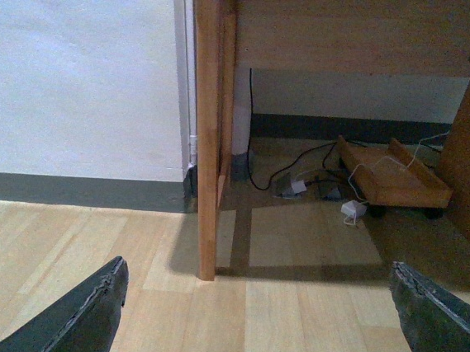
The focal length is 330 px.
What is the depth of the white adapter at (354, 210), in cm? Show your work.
Physical span ≈ 6.7 cm
Edges: (342, 204), (362, 214)
Apparent span = √((362 - 342)² + (214 - 204)²) = 22 px
Distance = focal length · physical span / apparent span = 330 · 6.7 / 22 = 100.5 cm
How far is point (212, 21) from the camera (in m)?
0.517
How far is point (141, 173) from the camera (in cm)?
93.5
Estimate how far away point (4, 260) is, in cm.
83.3
